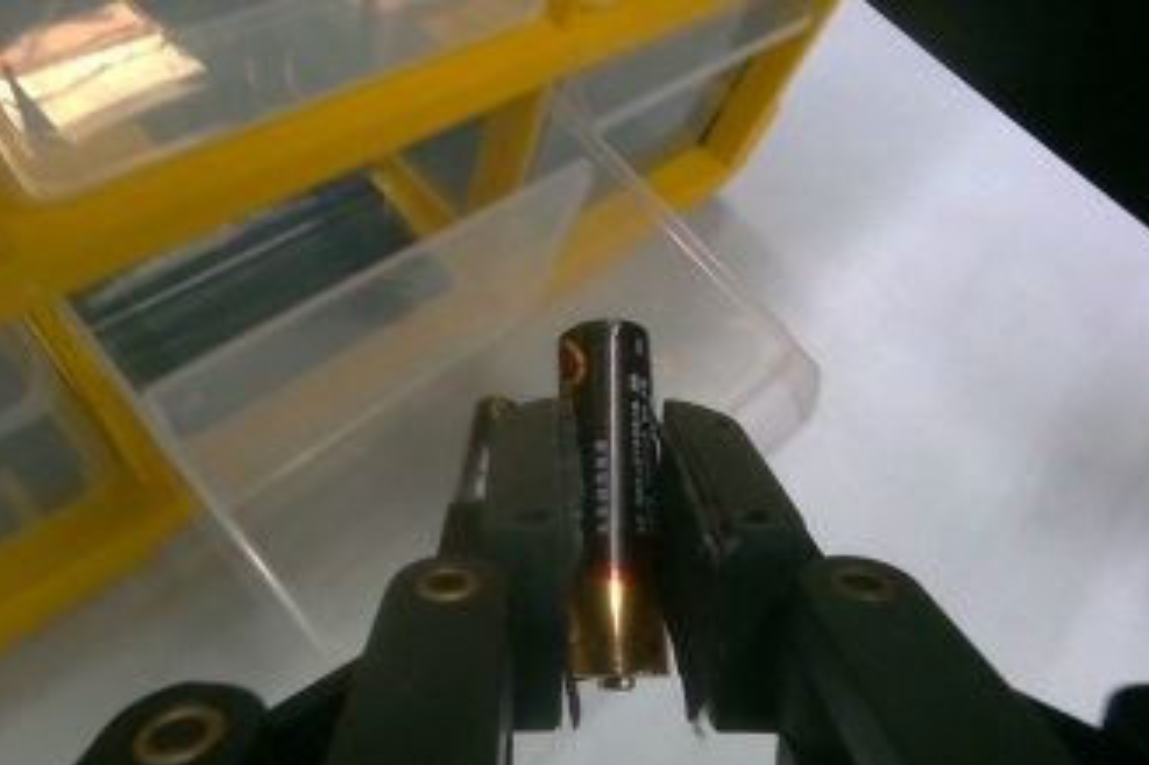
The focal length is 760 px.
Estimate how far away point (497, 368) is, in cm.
26.5
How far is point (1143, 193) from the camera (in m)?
0.427
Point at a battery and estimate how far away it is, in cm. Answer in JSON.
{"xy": [602, 508], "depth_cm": 8.9}
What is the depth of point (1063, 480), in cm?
30.8
